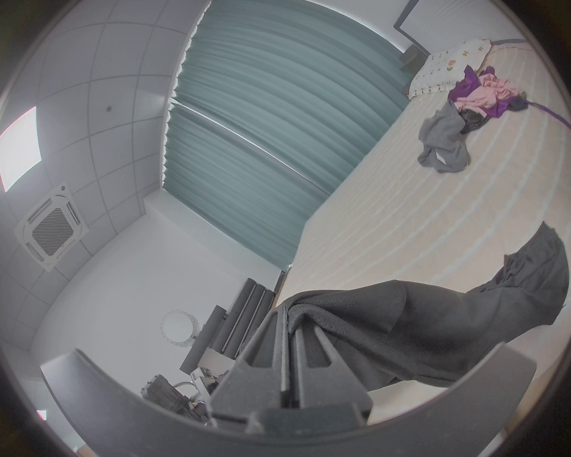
**Estimate the camera's range to the surface at 216,261. Tell me briefly.**
About 8.0 feet.

**From the camera, how far is the surface at 183,193? Answer in a sentence.**
That's 7.9 feet.

**which one is more distant the surface at 240,335 or the surface at 174,252
Answer in a sentence.**
The surface at 174,252 is further away.

**Camera-to-surface at 180,209 range? Answer in a sentence.**
It's roughly 8.1 feet from the lens.

